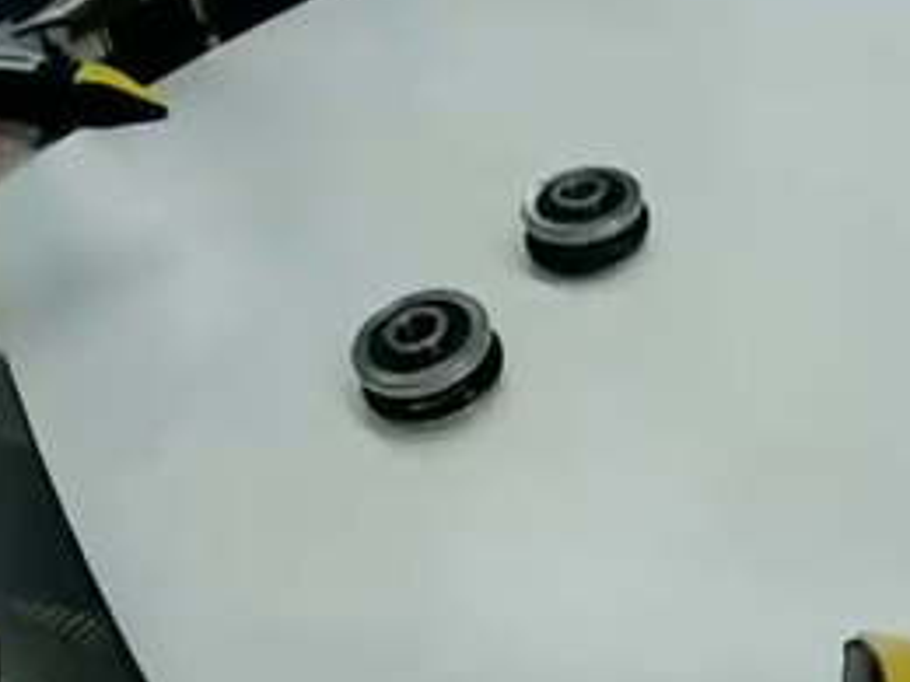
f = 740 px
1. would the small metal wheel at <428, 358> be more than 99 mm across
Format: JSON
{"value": false}
